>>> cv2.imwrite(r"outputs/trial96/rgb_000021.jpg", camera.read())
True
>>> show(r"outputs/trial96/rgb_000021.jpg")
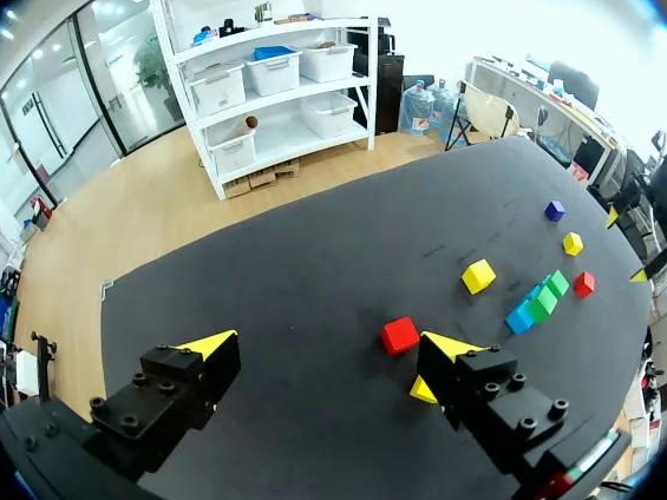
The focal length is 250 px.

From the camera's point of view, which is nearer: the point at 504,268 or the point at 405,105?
The point at 504,268

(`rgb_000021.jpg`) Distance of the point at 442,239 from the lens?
Around 34.6 cm

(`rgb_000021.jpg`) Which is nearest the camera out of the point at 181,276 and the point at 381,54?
The point at 181,276

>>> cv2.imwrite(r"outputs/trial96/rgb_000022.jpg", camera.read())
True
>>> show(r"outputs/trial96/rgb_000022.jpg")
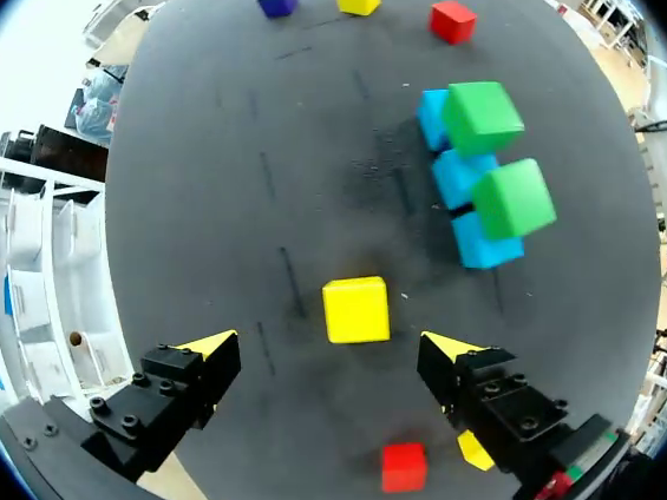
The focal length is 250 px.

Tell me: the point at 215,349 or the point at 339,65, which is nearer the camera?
The point at 215,349

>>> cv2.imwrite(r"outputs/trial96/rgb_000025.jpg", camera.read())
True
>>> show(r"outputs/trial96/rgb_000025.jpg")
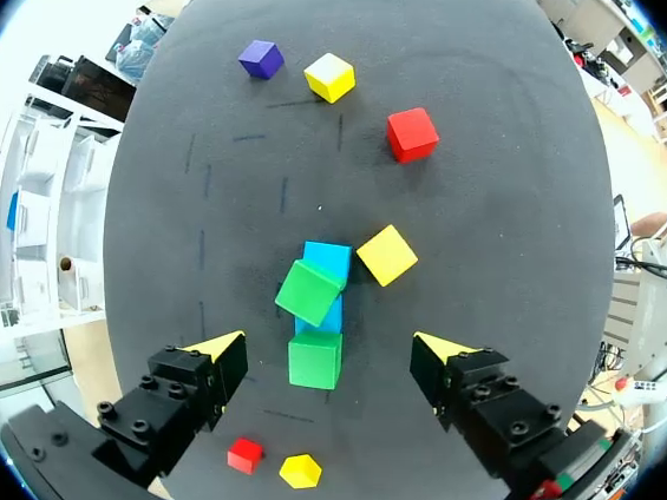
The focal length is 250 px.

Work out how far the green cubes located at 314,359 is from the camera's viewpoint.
Around 13.9 cm

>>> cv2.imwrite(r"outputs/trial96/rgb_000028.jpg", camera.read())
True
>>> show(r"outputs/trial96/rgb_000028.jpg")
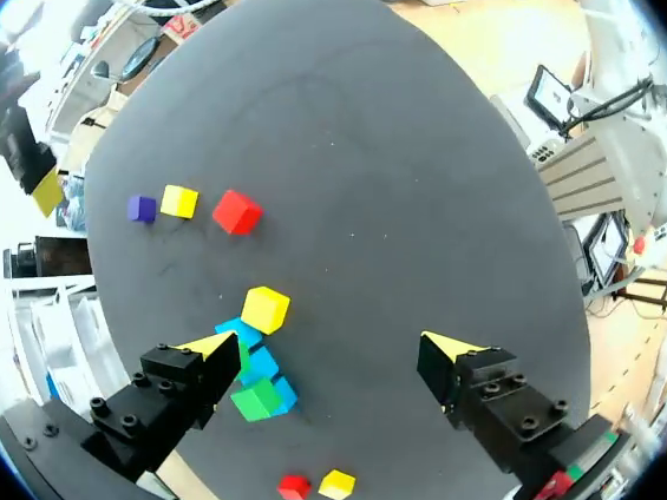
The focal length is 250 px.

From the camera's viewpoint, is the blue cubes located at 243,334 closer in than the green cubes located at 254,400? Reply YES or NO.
NO

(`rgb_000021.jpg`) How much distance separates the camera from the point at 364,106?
Around 154.1 cm

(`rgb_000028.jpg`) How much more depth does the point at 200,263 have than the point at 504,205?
Around 6.6 cm

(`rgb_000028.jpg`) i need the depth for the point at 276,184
Around 23.3 cm

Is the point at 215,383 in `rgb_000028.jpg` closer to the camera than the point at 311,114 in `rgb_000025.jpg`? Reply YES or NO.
YES

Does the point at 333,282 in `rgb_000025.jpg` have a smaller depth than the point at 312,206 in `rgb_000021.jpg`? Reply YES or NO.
YES

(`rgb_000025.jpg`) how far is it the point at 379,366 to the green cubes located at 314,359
Around 7.9 cm

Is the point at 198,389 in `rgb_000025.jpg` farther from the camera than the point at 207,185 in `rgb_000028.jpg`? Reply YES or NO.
NO

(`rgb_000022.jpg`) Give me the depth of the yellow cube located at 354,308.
Around 12.2 cm

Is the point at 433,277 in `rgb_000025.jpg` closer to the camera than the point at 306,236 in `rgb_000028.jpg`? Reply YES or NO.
YES

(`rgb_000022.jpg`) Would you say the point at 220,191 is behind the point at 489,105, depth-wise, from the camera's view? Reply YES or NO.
YES

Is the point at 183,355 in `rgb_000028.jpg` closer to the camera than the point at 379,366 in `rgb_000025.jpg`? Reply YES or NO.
YES

